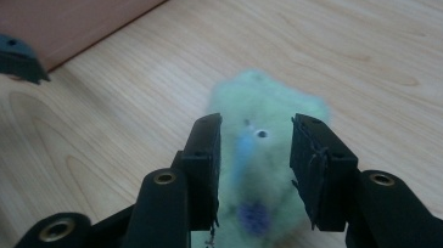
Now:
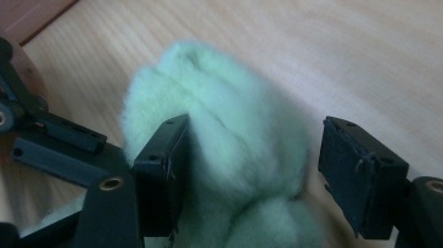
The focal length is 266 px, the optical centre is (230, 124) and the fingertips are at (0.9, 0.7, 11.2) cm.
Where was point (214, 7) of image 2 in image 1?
[231, 55]
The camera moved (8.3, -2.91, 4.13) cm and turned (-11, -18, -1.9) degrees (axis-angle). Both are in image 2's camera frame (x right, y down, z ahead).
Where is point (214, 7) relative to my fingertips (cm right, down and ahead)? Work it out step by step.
In image 1: (231, 55)
Lens distortion: small
With the camera's turn undone = (231, 55) rotated by (11, 18, 1.9) degrees = (325, -8)
Disparity in x = 325 - 214 = 111 px
Pixels from centre = 325 - 230 = 95 px
Depth = (focal length * move right - pixels from centre * move ahead) / disparity = (266 * 8.3 - 95 * 4.13) / 111 = (2207.8 - 392.35) / 111 = 1815.45 / 111 = 16.4 cm
Right of the camera = (x - centre x) * depth / focal length = (214 - 230) * 16.4 / 266 = -1.0 cm
Down from the camera = (y - centre y) * depth / focal length = (7 - 124) * 16.4 / 266 = -7.2 cm
From the fingertips = (right, down, depth) - fingertips = (-1.0, -7.2, 16.4) - (0.9, 0.7, 11.2) = (-1.9, -7.9, 5.2) cm
Between the fingers? no
